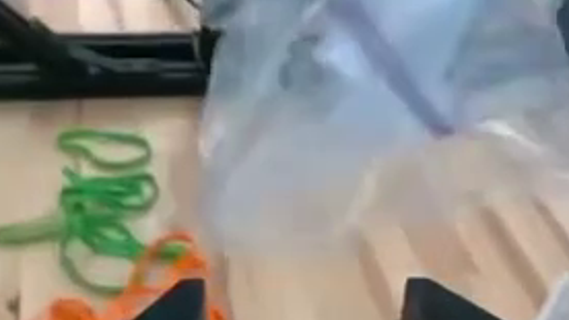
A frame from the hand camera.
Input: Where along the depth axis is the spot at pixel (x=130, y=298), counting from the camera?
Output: 40 cm.
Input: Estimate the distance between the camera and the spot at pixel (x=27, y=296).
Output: 39 cm.
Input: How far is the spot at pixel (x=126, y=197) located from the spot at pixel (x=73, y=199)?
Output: 4 cm.
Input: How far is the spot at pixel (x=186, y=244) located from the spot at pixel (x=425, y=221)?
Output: 18 cm.
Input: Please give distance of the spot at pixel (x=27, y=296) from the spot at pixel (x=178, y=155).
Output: 16 cm.
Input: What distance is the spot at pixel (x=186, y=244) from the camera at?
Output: 44 cm.
